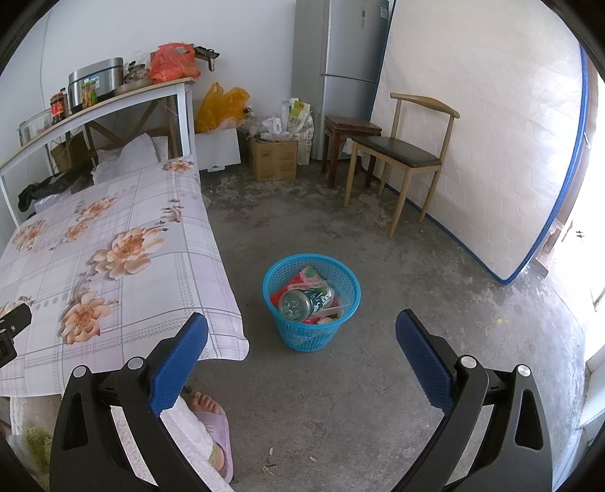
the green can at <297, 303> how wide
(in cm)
The green can at <297, 303>: about 6.0 cm.
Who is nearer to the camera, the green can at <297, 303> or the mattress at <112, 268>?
Should be the mattress.
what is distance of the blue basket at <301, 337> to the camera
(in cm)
That's 57.8 cm.
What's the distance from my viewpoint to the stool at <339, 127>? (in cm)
Around 121.2 cm.
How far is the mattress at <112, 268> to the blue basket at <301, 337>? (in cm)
That's roughly 46.9 cm.
